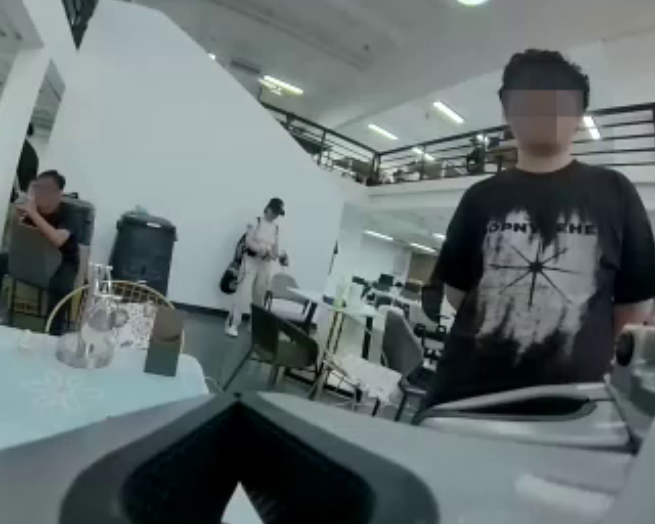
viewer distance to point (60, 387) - 1.5 feet.
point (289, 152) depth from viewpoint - 12.3 feet.
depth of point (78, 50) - 7.2 feet.
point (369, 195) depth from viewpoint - 18.6 feet.
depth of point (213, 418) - 0.3 feet.
